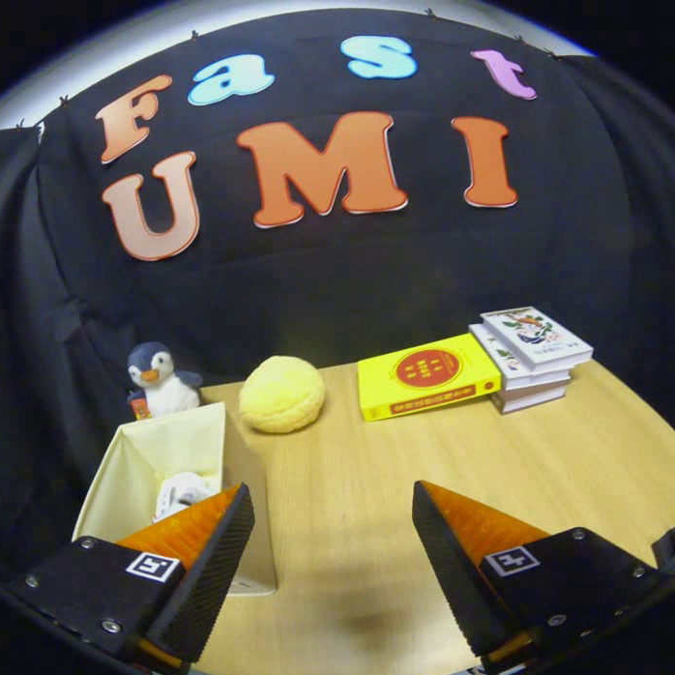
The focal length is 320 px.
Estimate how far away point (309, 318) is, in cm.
83.1
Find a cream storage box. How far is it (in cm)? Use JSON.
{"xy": [155, 464], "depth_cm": 41.9}
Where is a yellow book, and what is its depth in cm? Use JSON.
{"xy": [425, 379], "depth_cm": 58.3}
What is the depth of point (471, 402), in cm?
57.7
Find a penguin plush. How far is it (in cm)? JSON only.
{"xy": [161, 379], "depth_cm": 60.2}
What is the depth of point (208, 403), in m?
0.737
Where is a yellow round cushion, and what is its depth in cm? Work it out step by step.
Position in the image: (281, 393)
Edges: (240, 395), (325, 395)
Size in the image = 325 − 240 = 85 px
Actual size ≈ 15.8 cm
Depth = focal length × actual size ÷ size in the image = 320 × 15.8 ÷ 85 = 59.5 cm
